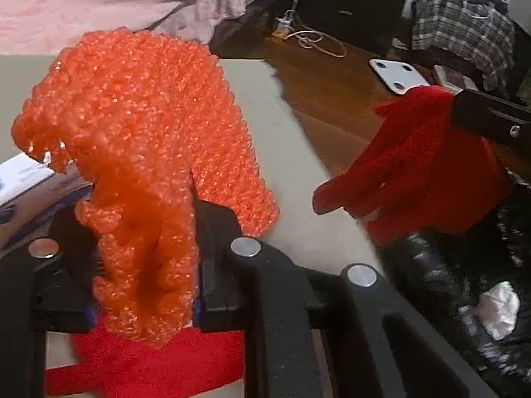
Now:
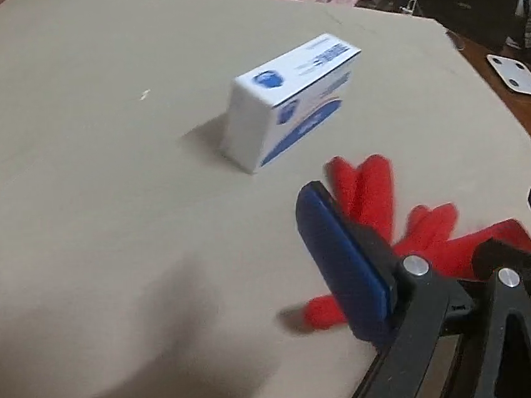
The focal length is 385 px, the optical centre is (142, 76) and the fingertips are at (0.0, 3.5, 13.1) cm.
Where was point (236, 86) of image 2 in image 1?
out of view
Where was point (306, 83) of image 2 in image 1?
[22, 190]
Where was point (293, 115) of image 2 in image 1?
[16, 215]
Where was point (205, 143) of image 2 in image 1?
out of view
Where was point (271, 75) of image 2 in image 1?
out of view
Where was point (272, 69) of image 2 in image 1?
out of view
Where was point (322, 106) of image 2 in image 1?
[60, 198]
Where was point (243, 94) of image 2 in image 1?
out of view
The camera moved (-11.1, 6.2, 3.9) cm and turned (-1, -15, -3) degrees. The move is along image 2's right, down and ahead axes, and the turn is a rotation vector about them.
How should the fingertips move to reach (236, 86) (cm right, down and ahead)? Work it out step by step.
In image 1: out of view, so can't triangulate
Estimated depth ~ 20.7 cm
Right of the camera = (x - centre x) * depth / focal length = (236 - 142) * 20.7 / 385 = 5.1 cm
Down from the camera = (y - centre y) * depth / focal length = (86 - 76) * 20.7 / 385 = 0.5 cm
Offset = (right, down, depth) - fingertips = (5.1, 0.5, 20.7) - (0.0, 3.5, 13.1) = (5.1, -3.0, 7.6) cm
Between the fingers? no
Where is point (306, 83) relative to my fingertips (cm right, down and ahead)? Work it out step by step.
In image 1: (22, 190)
Lens distortion: too large to triangulate
Estimated depth ~ 20.3 cm
Right of the camera ~ 9.2 cm
Down from the camera ~ 0.4 cm
Offset = (right, down, depth) - fingertips = (9.2, 0.4, 20.3) - (0.0, 3.5, 13.1) = (9.2, -3.1, 7.2) cm
Between the fingers? no
